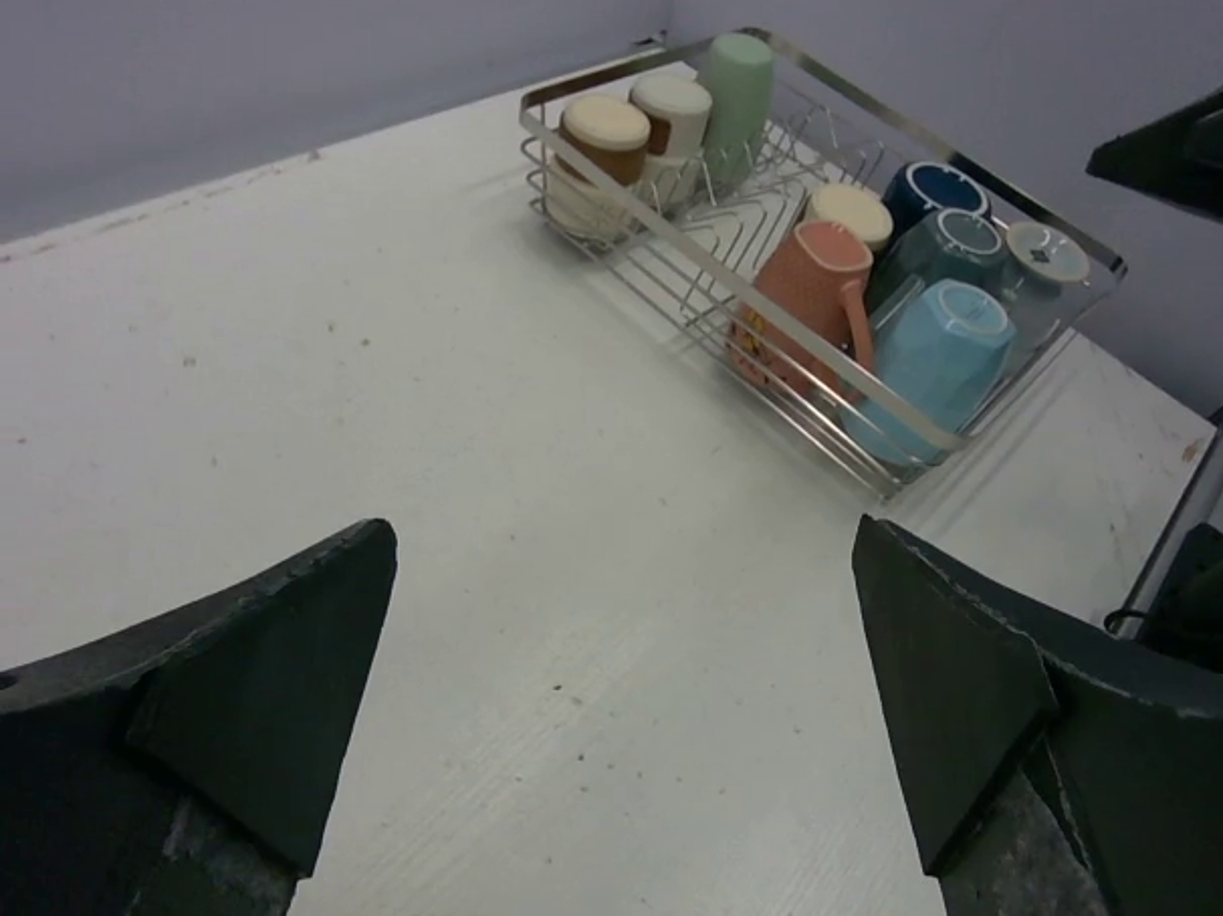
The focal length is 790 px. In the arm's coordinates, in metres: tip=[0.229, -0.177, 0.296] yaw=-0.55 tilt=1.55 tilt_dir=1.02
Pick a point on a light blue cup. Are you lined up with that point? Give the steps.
Light blue cup: pixel (939, 356)
Spot straight below the gripper: (505, 887)
Offset right in the image ≈ 0.222 m
Offset up in the image ≈ 0.272 m
Image right, in the arm's axes = (cos(yaw), sin(yaw)) = (cos(-0.55), sin(-0.55)) = (0.853, -0.523)
Image up, in the arm's axes = (-sin(yaw), cos(yaw)) = (0.523, 0.853)
Move = offset right × image right + offset up × image up = 0.222 × (0.853, -0.523) + 0.272 × (0.523, 0.853) = (0.332, 0.116) m
Target = tip + move = (0.229, -0.177) + (0.332, 0.116) = (0.561, -0.061) m
Distance to move = √(0.332² + 0.116²) = 0.352 m
Lined up (within 0.02 m)? 0.352 ≥ 0.02, so no
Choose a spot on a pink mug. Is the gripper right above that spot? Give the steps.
Pink mug: pixel (814, 275)
Spot straight below the gripper: (505, 887)
Offset right in the image ≈ 0.146 m
Offset up in the image ≈ 0.324 m
Image right, in the arm's axes = (cos(yaw), sin(yaw)) = (cos(-0.55), sin(-0.55)) = (0.853, -0.523)
Image up, in the arm's axes = (-sin(yaw), cos(yaw)) = (0.523, 0.853)
Move = offset right × image right + offset up × image up = 0.146 × (0.853, -0.523) + 0.324 × (0.523, 0.853) = (0.294, 0.200) m
Target = tip + move = (0.229, -0.177) + (0.294, 0.200) = (0.523, 0.023) m
Distance to move = √(0.294² + 0.200²) = 0.356 m
Lined up (within 0.02 m)? 0.356 ≥ 0.02, so no
